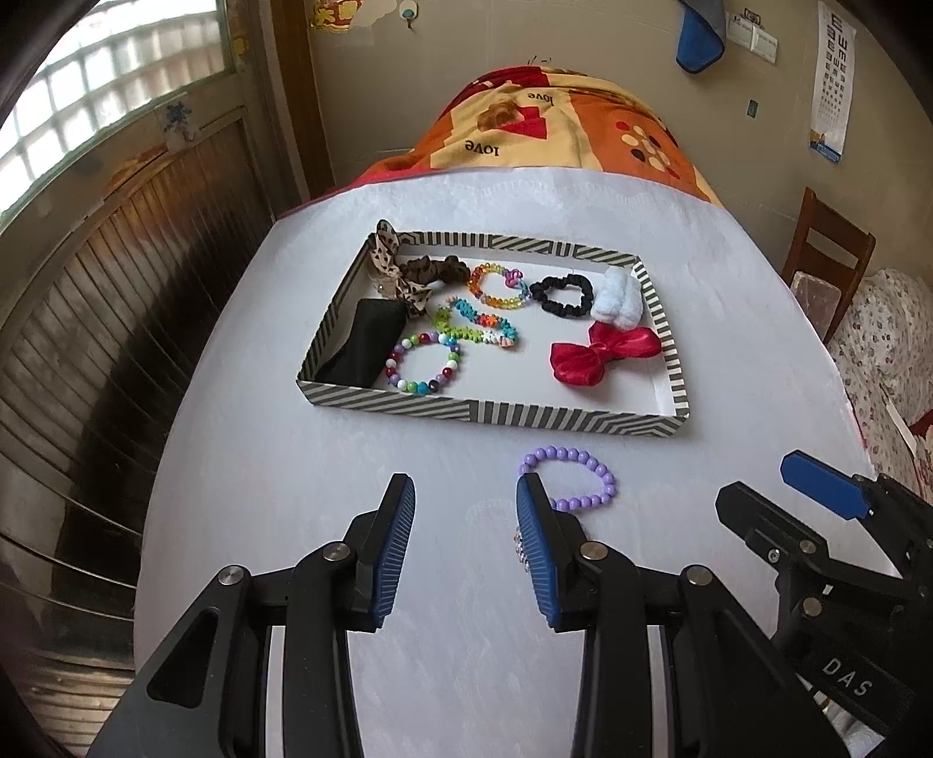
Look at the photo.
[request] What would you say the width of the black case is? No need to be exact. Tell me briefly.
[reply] Roughly 4 centimeters.
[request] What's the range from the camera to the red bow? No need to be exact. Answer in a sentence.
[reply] That's 31 centimeters.
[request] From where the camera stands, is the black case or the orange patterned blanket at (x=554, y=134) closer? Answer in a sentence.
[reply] The black case is closer to the camera.
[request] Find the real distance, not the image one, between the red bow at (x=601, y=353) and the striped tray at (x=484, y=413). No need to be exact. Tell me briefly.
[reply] About 12 centimeters.
